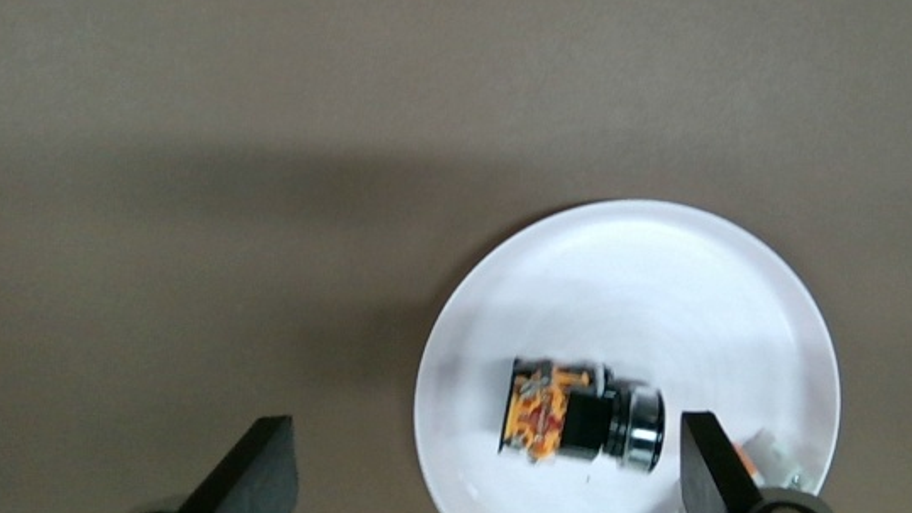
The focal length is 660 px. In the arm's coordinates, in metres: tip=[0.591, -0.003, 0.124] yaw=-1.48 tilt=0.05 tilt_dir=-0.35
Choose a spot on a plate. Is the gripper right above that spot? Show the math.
Plate: pixel (662, 280)
Where the gripper would land: (497, 302)
Error right in the picture ≈ 0.073 m
Error up in the picture ≈ 0.008 m
Picture right, in the arm's axes = (cos(yaw), sin(yaw)) = (cos(-1.48), sin(-1.48)) = (0.091, -0.996)
Picture up, in the arm's axes = (-sin(yaw), cos(yaw)) = (0.996, 0.091)
Move = error right × picture right + error up × picture up = 0.073 × (0.091, -0.996) + 0.008 × (0.996, 0.091) = (0.015, -0.072) m
Target = tip + move = (0.591, -0.003) + (0.015, -0.072) = (0.606, -0.075) m
Distance to move = √(0.015² + (-0.072)²) = 0.074 m
Lined up (within 0.02 m)? 0.074 ≥ 0.02, so no
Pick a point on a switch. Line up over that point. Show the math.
Switch: pixel (569, 413)
Where the gripper would land: (497, 302)
Error right in the picture ≈ 0.029 m
Error up in the picture ≈ -0.042 m
Picture right, in the arm's axes = (cos(yaw), sin(yaw)) = (cos(-1.48), sin(-1.48)) = (0.091, -0.996)
Picture up, in the arm's axes = (-sin(yaw), cos(yaw)) = (0.996, 0.091)
Move = error right × picture right + error up × picture up = 0.029 × (0.091, -0.996) + (-0.042) × (0.996, 0.091) = (-0.039, -0.033) m
Target = tip + move = (0.591, -0.003) + (-0.039, -0.033) = (0.552, -0.036) m
Distance to move = √((-0.039)² + (-0.033)²) = 0.051 m
Lined up before the move (within 0.02 m)? 0.051 ≥ 0.02, so no
